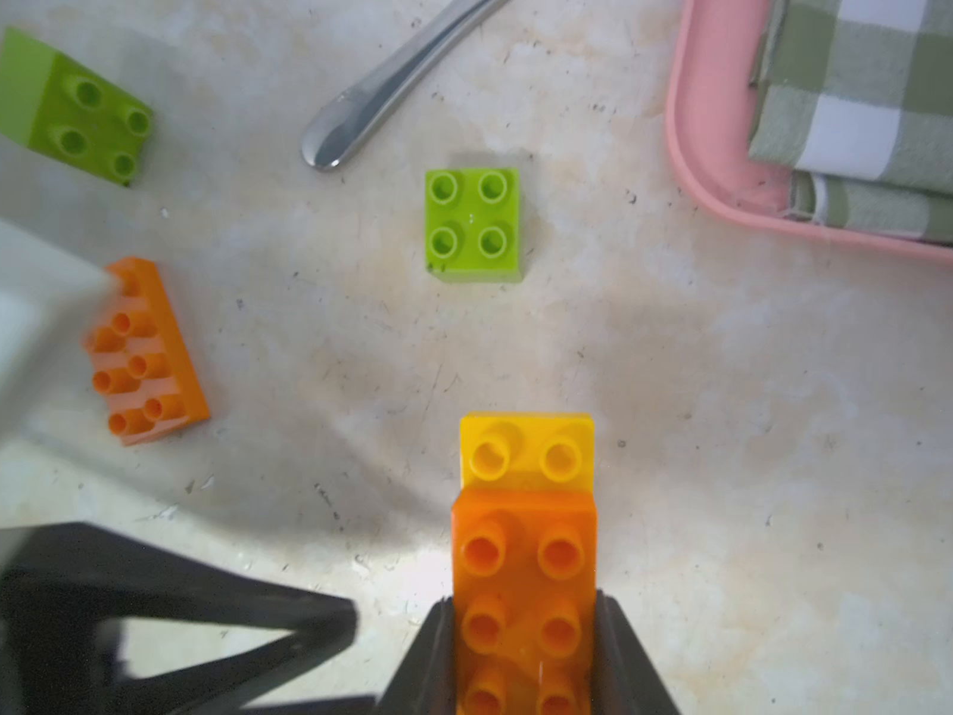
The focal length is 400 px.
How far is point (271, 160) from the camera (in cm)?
15.8
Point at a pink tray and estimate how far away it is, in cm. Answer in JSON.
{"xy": [706, 155], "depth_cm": 14.2}
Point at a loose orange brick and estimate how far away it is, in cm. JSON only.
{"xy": [143, 359], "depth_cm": 15.3}
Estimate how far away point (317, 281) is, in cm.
15.9
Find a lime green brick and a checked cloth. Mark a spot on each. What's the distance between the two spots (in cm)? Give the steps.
Lime green brick: pixel (475, 222), depth ~ 13.3 cm
Checked cloth: pixel (923, 93), depth ~ 12.1 cm
Gap across the image ~ 14.0 cm
Depth gap = 13.3 - 12.1 = 1.2 cm
Total distance = sqrt(gap across the image**2 + depth gap**2) = sqrt(14.0**2 + 1.2**2) = 14.1 cm
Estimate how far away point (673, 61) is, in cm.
14.2
